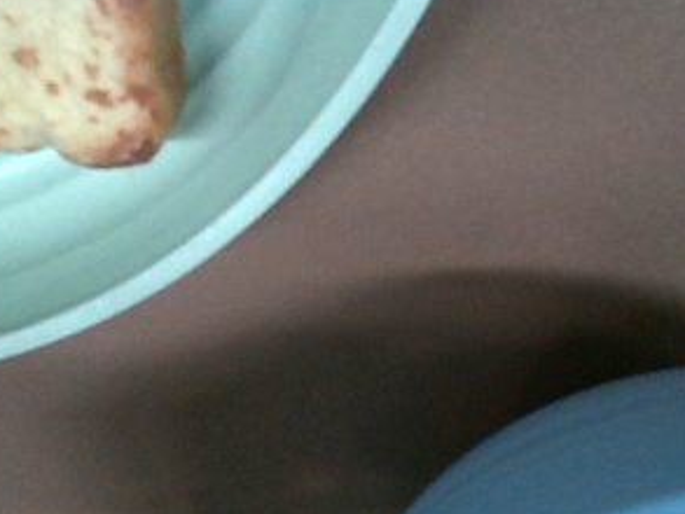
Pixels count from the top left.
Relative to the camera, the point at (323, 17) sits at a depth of 11.1 cm.
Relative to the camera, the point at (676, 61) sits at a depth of 13.1 cm.
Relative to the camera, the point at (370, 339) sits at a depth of 15.4 cm.
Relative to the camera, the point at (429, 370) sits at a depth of 15.7 cm.
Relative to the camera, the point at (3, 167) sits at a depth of 13.2 cm.
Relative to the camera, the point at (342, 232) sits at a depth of 14.5 cm.
